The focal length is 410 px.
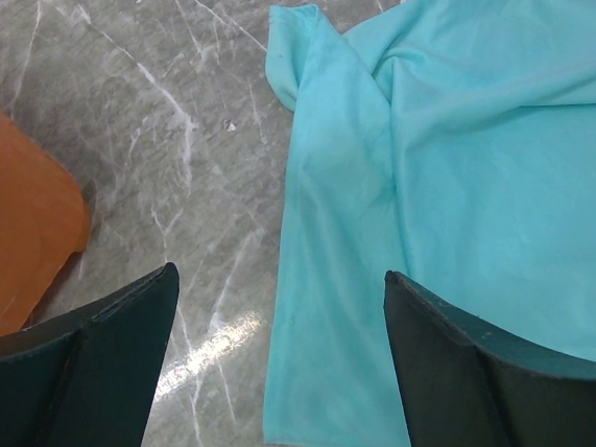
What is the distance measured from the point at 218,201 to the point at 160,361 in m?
0.258

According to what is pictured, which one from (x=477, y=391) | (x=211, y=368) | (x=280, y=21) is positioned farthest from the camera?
(x=280, y=21)

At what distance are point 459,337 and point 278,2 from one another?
0.448 m

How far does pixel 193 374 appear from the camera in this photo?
0.332 m

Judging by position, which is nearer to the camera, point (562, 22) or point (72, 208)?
point (72, 208)

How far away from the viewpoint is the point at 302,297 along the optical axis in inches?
13.68

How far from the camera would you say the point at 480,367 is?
0.073 metres

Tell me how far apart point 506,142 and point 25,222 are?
408 mm

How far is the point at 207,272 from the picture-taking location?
0.358 metres

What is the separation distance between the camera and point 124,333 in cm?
10.4

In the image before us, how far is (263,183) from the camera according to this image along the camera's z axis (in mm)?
381

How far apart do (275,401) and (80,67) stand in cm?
38.5

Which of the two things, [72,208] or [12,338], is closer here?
[12,338]

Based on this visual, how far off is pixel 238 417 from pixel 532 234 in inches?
11.66

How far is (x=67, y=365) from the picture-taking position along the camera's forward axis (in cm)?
7.9

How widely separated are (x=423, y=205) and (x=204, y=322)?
219 millimetres

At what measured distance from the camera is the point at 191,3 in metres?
0.447

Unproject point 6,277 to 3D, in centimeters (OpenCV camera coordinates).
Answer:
(-20.5, 3.8, 28.2)

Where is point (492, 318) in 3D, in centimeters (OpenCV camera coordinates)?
(16.3, 7.9, 34.0)

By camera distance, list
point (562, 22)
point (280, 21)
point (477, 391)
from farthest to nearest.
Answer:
point (562, 22) → point (280, 21) → point (477, 391)

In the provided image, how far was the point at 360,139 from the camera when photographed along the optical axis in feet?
1.254

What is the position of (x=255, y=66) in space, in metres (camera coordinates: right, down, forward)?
(-0.044, -0.161, 0.420)

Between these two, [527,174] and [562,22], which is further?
[562,22]
